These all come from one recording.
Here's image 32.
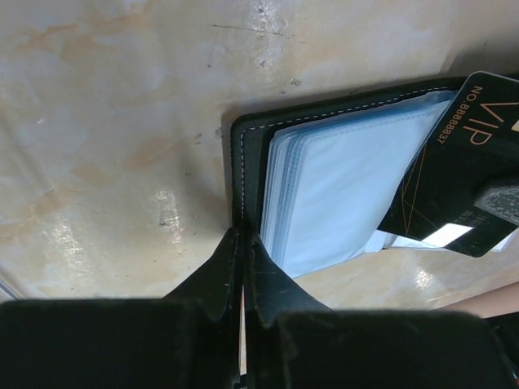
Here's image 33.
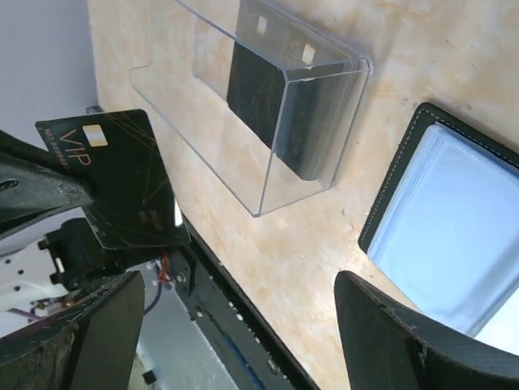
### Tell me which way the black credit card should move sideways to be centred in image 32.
Left

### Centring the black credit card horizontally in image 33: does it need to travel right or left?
Right

